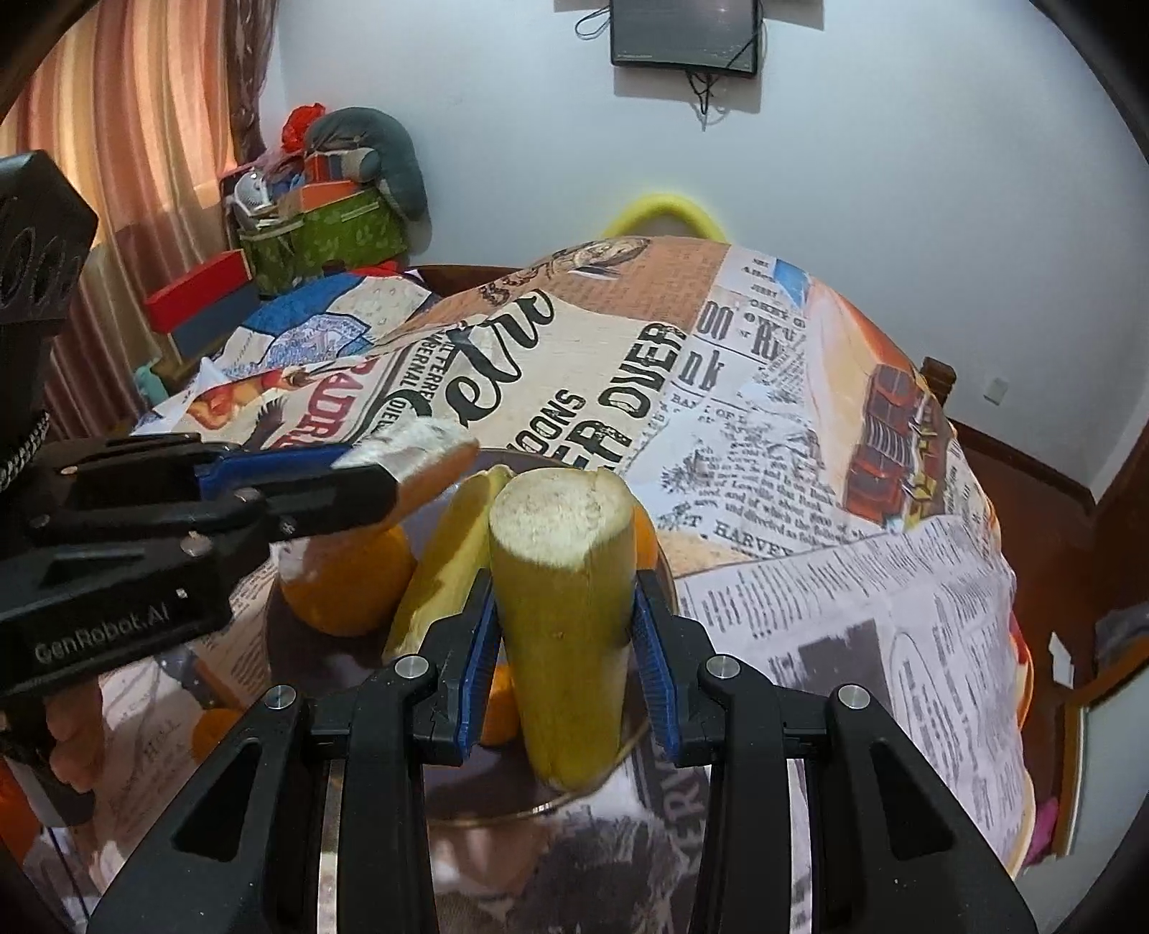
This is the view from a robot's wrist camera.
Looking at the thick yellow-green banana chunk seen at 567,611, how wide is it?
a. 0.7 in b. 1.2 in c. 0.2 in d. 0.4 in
b
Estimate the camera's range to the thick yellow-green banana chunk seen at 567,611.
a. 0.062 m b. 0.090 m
b
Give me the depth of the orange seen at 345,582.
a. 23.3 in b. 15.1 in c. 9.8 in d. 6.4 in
d
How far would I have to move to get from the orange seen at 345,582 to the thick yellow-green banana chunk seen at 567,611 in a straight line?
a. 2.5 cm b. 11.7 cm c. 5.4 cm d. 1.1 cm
b
